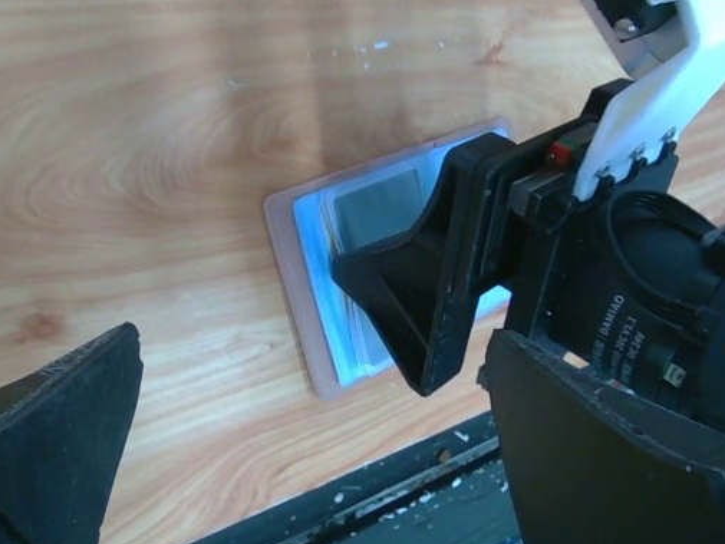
Is the spot at pixel (9, 134) more remote from the camera than the spot at pixel (161, 516)?
A: No
B: Yes
A
What is the true 3D distance from the spot at pixel (454, 470) to the spot at pixel (12, 475)?
A: 178 millimeters
B: 325 millimeters
B
What's the range from the camera to the spot at pixel (12, 475)?
A: 178 millimeters
B: 82 millimeters
B
Tell me the distance from the viewpoint to the spot at pixel (131, 402).
A: 75 millimeters
B: 252 millimeters
C: 138 millimeters
D: 41 millimeters
C
Which one is closer up, the spot at pixel (454, 470) or the spot at pixel (152, 389)?
A: the spot at pixel (152, 389)
B: the spot at pixel (454, 470)
A
